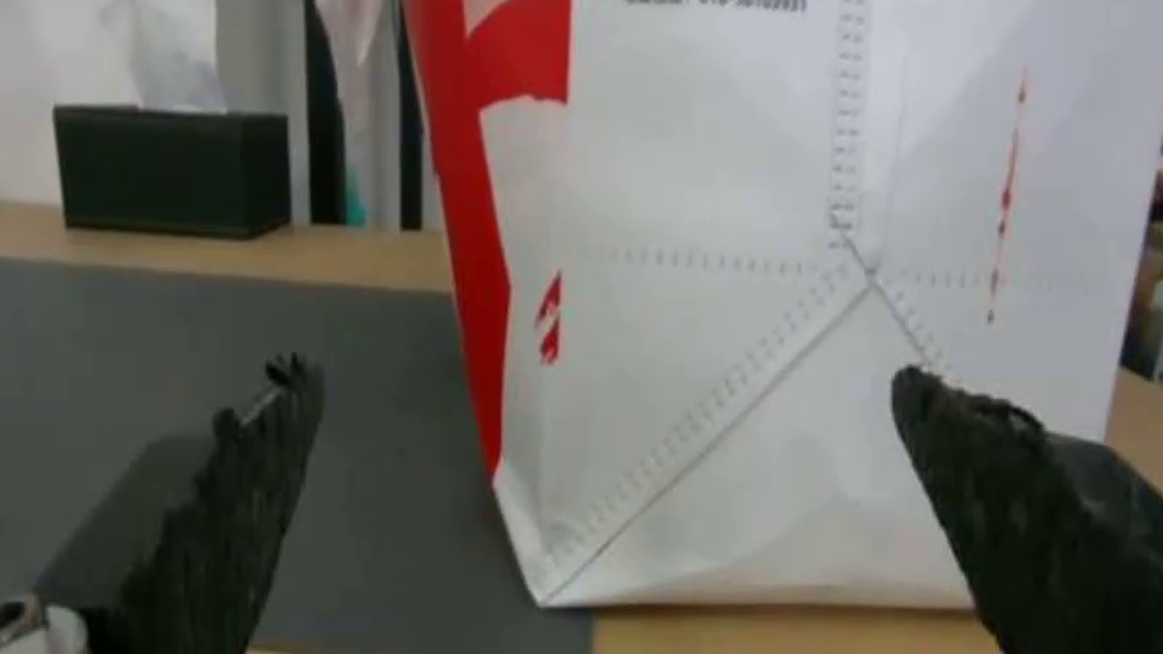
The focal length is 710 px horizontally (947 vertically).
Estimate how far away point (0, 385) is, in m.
0.389
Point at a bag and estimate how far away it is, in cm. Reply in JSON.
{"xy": [780, 229], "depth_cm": 21.7}
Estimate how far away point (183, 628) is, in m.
0.085
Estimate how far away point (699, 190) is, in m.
0.217
